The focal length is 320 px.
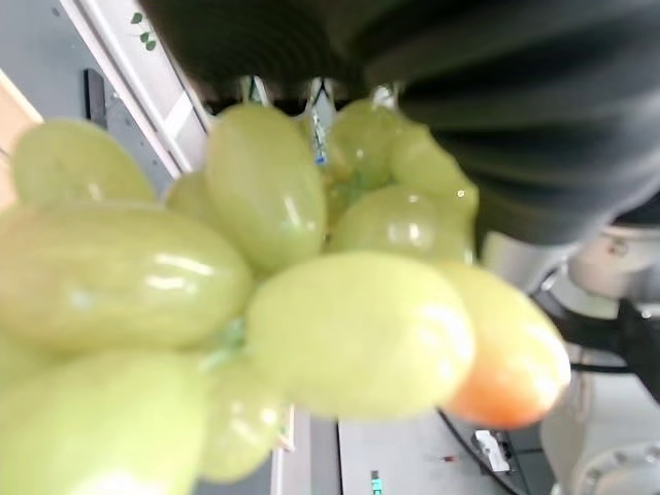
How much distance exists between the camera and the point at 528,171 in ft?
0.212

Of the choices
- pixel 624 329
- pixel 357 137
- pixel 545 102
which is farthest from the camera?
pixel 624 329

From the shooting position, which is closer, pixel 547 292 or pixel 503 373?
pixel 503 373

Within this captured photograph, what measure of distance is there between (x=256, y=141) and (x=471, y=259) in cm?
6.9

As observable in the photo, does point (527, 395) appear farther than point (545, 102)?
Yes

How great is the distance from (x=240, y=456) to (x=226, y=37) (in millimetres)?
90

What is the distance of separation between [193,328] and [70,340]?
0.022 m

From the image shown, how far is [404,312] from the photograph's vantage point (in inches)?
2.53

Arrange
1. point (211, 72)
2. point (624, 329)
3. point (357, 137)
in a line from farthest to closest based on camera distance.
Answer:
1. point (624, 329)
2. point (357, 137)
3. point (211, 72)

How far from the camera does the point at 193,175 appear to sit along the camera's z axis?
8.8 centimetres

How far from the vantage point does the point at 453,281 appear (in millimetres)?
83

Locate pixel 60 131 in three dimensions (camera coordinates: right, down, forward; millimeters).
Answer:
(-67, -33, 78)

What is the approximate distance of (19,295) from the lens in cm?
6.1

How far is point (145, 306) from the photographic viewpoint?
6.4 centimetres

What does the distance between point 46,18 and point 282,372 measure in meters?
0.819

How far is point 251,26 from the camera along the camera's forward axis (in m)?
0.062

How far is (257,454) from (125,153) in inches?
3.40

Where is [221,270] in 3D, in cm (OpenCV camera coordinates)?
(-2.6, 0.1, 7.3)

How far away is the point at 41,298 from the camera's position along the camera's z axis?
0.199 ft

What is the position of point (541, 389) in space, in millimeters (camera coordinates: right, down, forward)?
(48, 29, 76)

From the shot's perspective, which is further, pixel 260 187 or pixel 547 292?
pixel 547 292

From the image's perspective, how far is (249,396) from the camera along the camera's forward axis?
0.073 m

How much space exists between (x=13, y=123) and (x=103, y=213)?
14.99 inches
